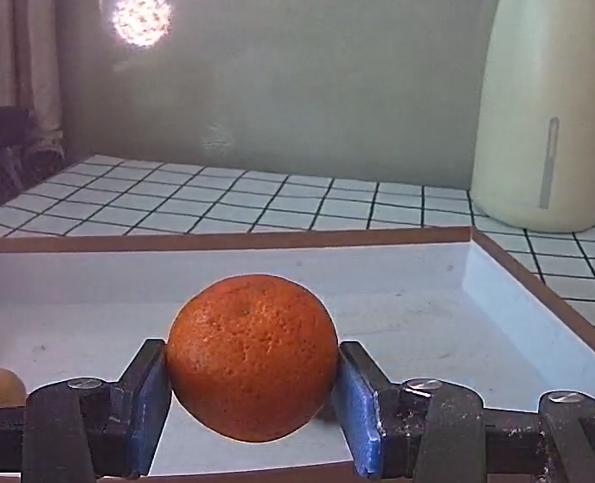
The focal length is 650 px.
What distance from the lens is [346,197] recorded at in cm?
62.6

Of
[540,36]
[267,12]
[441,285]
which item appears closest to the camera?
[441,285]

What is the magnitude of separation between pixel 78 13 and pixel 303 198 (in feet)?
1.199

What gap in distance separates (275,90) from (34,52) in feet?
0.949

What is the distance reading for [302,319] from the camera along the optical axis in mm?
139

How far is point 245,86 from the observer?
70.5 centimetres

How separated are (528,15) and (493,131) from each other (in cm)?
10.9

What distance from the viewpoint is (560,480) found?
76 millimetres

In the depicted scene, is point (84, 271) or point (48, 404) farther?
point (84, 271)

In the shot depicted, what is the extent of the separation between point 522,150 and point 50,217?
1.361ft

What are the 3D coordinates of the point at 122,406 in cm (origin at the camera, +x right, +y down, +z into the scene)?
(-2.9, 2.8, 10.3)

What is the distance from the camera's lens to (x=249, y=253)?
404 mm

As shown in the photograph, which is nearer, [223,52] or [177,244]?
[177,244]

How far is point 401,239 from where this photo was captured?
0.425 metres

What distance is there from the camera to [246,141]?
0.726 meters

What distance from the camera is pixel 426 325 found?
1.299 feet

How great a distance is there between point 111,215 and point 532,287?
358 millimetres

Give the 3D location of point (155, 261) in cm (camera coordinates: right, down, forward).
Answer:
(-8.7, 1.3, 39.2)

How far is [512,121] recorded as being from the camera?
53.4cm

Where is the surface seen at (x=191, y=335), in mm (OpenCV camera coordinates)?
(-23, 20, 137)

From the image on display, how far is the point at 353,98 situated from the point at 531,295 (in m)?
0.384

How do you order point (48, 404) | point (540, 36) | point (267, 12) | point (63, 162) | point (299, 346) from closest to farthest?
point (48, 404) < point (299, 346) < point (540, 36) < point (267, 12) < point (63, 162)

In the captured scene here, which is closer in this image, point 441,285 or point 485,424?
point 485,424
